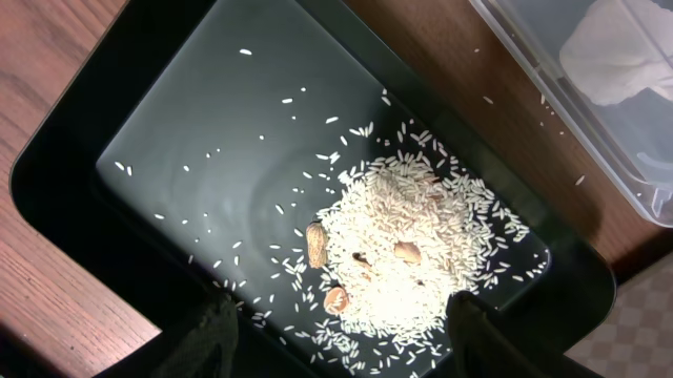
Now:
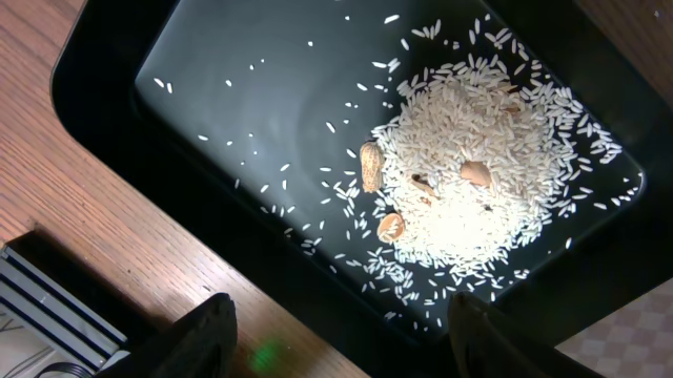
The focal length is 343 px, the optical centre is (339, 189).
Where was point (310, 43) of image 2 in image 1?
[261, 137]
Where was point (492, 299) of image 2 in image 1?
[433, 366]
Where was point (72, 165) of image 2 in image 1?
[21, 240]
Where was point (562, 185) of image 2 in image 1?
[484, 260]
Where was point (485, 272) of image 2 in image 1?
[424, 340]
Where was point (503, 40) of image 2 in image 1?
[425, 139]
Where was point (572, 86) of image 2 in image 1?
[484, 178]
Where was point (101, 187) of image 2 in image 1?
[51, 262]
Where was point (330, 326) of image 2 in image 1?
out of view
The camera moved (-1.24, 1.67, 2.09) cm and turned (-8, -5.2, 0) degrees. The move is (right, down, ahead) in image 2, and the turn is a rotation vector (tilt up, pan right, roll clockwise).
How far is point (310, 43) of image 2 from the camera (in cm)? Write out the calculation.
Same point in image 1: (261, 137)
Lens distortion: small
With the camera's turn undone = (261, 137) rotated by (8, 5.2, 0) degrees = (291, 88)
Disparity in y = 88 - 43 = 45 px
Pixels from centre = 88 - 189 = -101 px
Depth = (focal length * move down - pixels from centre * move ahead) / disparity = (343 * 1.67 - (-101) * 2.09) / 45 = (572.81 - (-211.09)) / 45 = 783.9 / 45 = 17.4 cm
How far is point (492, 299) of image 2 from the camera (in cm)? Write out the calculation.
Same point in image 1: (433, 366)
Lens distortion: small
With the camera's turn undone = (433, 366) rotated by (8, 5.2, 0) degrees = (461, 313)
Disparity in x = 461 - 492 = -31 px
Pixels from centre = 461 - 339 = 122 px
Depth = (focal length * move right - pixels from centre * move ahead) / disparity = (343 * (-1.24) - 122 * 2.09) / (-31) = (-425.32 - 254.98) / (-31) = -680.3 / (-31) = 21.9 cm
